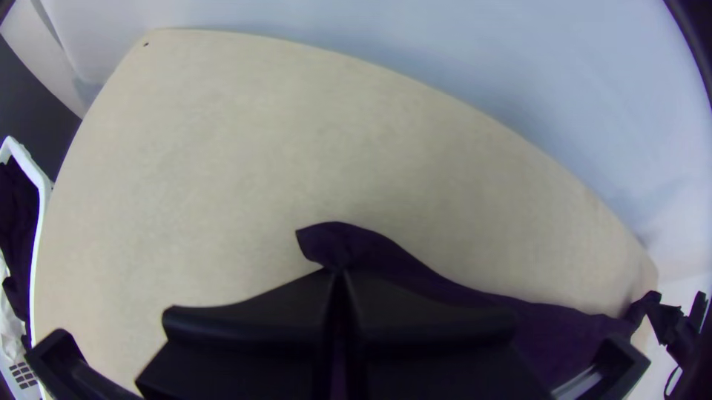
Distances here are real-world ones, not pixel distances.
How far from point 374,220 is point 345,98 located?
9.5cm

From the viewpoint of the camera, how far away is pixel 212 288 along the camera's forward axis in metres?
0.143

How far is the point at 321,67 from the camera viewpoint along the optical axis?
0.191 meters

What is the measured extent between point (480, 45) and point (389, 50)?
82mm

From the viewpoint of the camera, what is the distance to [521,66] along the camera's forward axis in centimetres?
15.7

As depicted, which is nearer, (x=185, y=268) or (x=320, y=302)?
(x=320, y=302)

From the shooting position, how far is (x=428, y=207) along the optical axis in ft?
0.559

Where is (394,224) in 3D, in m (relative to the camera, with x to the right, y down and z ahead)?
(0.037, 0.013, 0.165)

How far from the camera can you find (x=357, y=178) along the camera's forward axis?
0.170 m

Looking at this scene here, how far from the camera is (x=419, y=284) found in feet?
0.505

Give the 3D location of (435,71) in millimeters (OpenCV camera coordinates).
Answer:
(90, -124, 202)

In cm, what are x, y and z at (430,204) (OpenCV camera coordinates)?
(6.5, -0.1, 17.1)

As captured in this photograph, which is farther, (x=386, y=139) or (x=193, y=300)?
(x=386, y=139)

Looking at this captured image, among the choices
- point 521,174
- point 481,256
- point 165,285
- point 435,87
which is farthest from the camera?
point 435,87

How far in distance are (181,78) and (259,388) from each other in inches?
9.50

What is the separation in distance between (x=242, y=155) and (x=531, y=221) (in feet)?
0.793

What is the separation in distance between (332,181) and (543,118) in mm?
236

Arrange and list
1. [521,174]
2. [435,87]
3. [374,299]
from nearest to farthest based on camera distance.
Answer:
1. [374,299]
2. [521,174]
3. [435,87]

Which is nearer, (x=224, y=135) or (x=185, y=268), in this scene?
(x=185, y=268)

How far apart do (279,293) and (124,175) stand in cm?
18.5

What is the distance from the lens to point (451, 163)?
18.1cm

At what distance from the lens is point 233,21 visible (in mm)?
192

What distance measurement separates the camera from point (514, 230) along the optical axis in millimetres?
174
